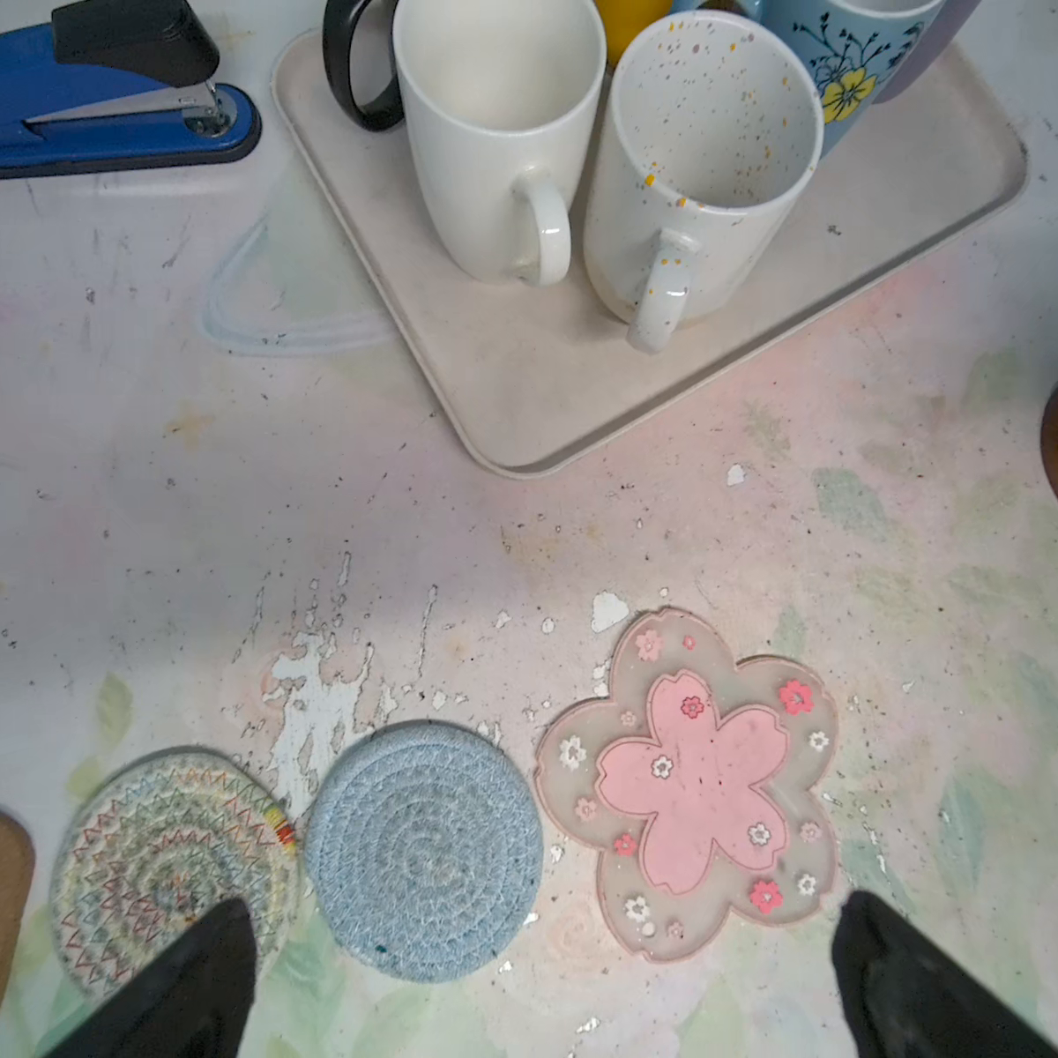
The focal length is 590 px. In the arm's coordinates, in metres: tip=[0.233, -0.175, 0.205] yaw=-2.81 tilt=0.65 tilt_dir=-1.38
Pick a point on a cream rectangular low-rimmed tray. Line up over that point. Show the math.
Cream rectangular low-rimmed tray: pixel (538, 372)
Where the gripper would land: (494, 759)
Offset right in the picture ≈ 0.020 m
Offset up in the picture ≈ 0.188 m
Picture right, in the arm's axes = (cos(yaw), sin(yaw)) = (cos(-2.81), sin(-2.81)) = (-0.946, -0.326)
Picture up, in the arm's axes = (-sin(yaw), cos(yaw)) = (0.326, -0.946)
Move = offset right × picture right + offset up × picture up = 0.020 × (-0.946, -0.326) + 0.188 × (0.326, -0.946) = (0.042, -0.184) m
New position = tip + move = (0.233, -0.175) + (0.042, -0.184) = (0.275, -0.359) m
Distance to move = √(0.042² + (-0.184)²) = 0.189 m
Already lined up (within 0.02 m)? 0.189 ≥ 0.02, so no
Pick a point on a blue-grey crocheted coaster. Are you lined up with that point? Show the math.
Blue-grey crocheted coaster: pixel (426, 824)
Where the gripper would land: (494, 759)
Offset right in the picture ≈ -0.031 m
Offset up in the picture ≈ -0.026 m
Picture right, in the arm's axes = (cos(yaw), sin(yaw)) = (cos(-2.81), sin(-2.81)) = (-0.946, -0.326)
Picture up, in the arm's axes = (-sin(yaw), cos(yaw)) = (0.326, -0.946)
Move = offset right × picture right + offset up × picture up = -0.031 × (-0.946, -0.326) + (-0.026) × (0.326, -0.946) = (0.021, 0.035) m
New position = tip + move = (0.233, -0.175) + (0.021, 0.035) = (0.254, -0.140) m
Distance to move = √(0.021² + 0.035²) = 0.041 m
Lined up (within 0.02 m)? 0.041 ≥ 0.02, so no
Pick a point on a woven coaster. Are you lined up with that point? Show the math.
Woven coaster: pixel (179, 839)
Where the gripper would land: (494, 759)
Offset right in the picture ≈ -0.143 m
Offset up in the picture ≈ -0.030 m
Picture right, in the arm's axes = (cos(yaw), sin(yaw)) = (cos(-2.81), sin(-2.81)) = (-0.946, -0.326)
Picture up, in the arm's axes = (-sin(yaw), cos(yaw)) = (0.326, -0.946)
Move = offset right × picture right + offset up × picture up = -0.143 × (-0.946, -0.326) + (-0.030) × (0.326, -0.946) = (0.125, 0.075) m
New position = tip + move = (0.233, -0.175) + (0.125, 0.075) = (0.358, -0.100) m
Distance to move = √(0.125² + 0.075²) = 0.146 m
Lined up (within 0.02 m)? 0.146 ≥ 0.02, so no
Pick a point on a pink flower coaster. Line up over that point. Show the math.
Pink flower coaster: pixel (679, 769)
Where the gripper would land: (494, 759)
Offset right in the picture ≈ 0.091 m
Offset up in the picture ≈ -0.005 m
Picture right, in the arm's axes = (cos(yaw), sin(yaw)) = (cos(-2.81), sin(-2.81)) = (-0.946, -0.326)
Picture up, in the arm's axes = (-sin(yaw), cos(yaw)) = (0.326, -0.946)
Move = offset right × picture right + offset up × picture up = 0.091 × (-0.946, -0.326) + (-0.005) × (0.326, -0.946) = (-0.088, -0.025) m
New position = tip + move = (0.233, -0.175) + (-0.088, -0.025) = (0.145, -0.200) m
Distance to move = √((-0.088)² + (-0.025)²) = 0.091 m
Already lined up (within 0.02 m)? 0.091 ≥ 0.02, so no
